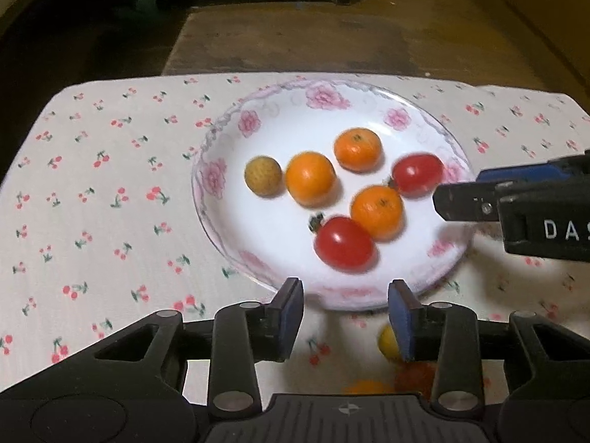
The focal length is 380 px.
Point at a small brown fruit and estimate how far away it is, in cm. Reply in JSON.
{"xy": [263, 175], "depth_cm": 24.3}
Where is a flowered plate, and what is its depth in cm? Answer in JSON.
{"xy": [205, 183], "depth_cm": 23.0}
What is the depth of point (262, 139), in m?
0.280
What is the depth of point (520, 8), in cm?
93.8
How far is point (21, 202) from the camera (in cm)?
22.2
